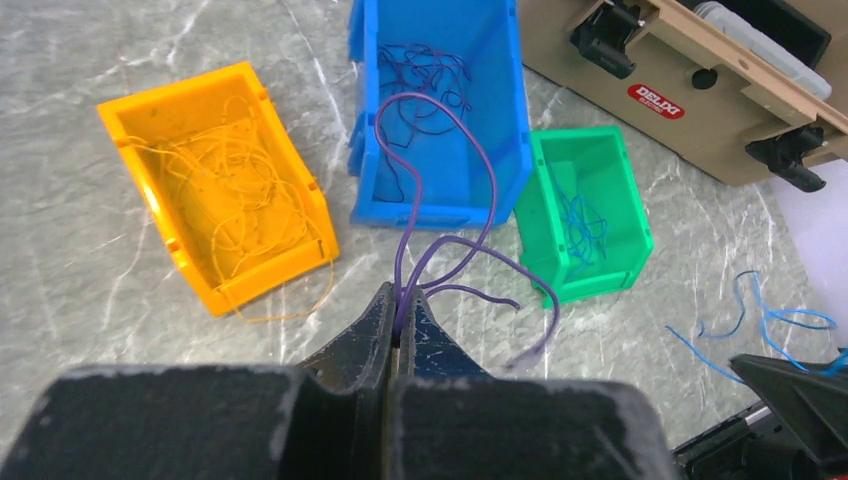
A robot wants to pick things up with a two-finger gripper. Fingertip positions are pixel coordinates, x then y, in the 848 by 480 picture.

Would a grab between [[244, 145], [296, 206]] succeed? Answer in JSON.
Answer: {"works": false, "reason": "too_narrow"}

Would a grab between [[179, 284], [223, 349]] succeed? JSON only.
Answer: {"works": false, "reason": "finger_hits_object"}

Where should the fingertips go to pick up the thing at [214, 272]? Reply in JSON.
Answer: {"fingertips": [[231, 191], [307, 161]]}

